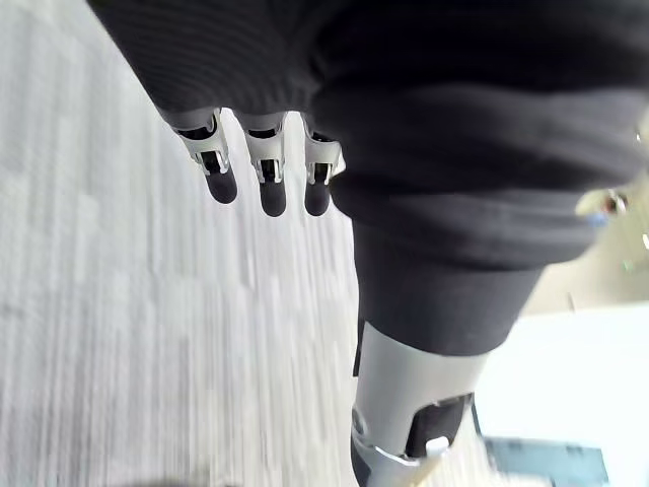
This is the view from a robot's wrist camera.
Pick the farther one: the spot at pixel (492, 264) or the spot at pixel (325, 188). The spot at pixel (325, 188)
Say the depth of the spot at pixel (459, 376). 8.8 cm
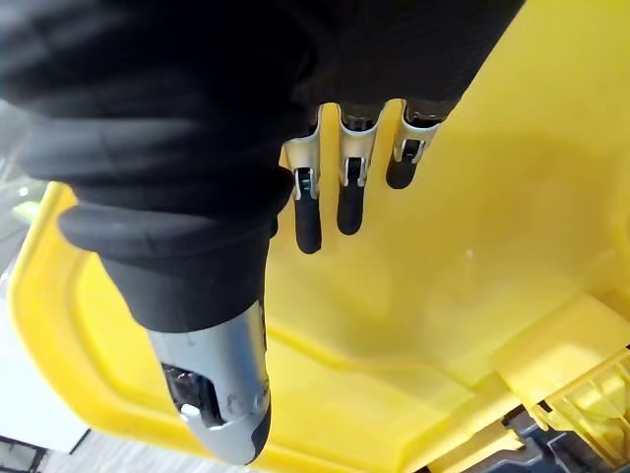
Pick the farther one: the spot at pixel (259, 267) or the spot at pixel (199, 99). The spot at pixel (259, 267)
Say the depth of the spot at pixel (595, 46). 14.7 cm
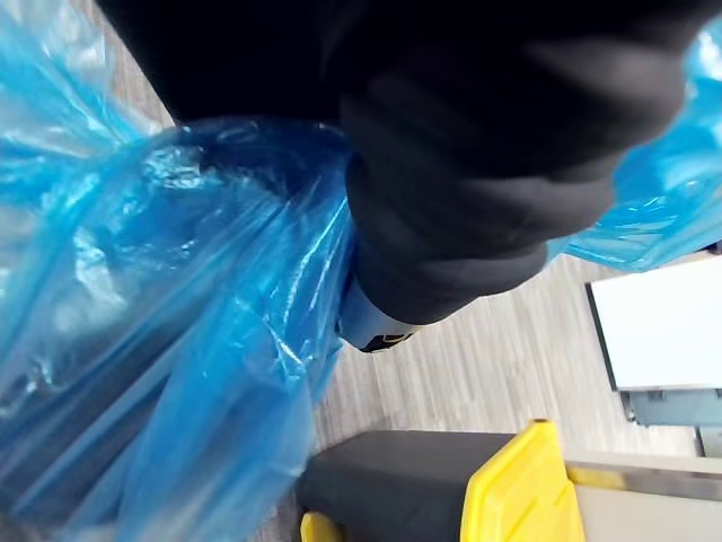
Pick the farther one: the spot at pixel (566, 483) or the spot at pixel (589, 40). The spot at pixel (566, 483)
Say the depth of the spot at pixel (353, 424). 84.2 cm
